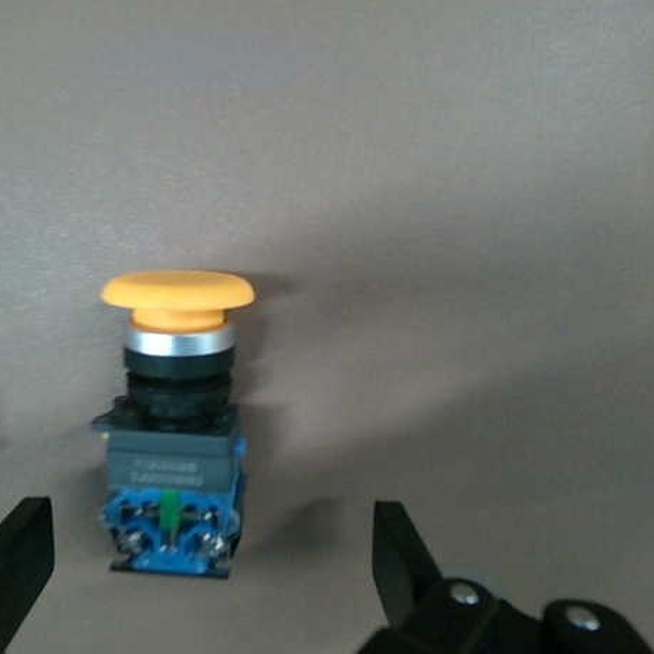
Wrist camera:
Tell me the up/down offset of the yellow cap @ <178, 292> relative to the end effector's line of sight in the wrist image. Measure in centimeters. Answer in JSON. Positive means up. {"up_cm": 6.8}
What depth would a depth sensor at the camera report for the yellow cap @ <178, 292>? Measure in centimeters. Answer in JSON. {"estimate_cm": 13.6}
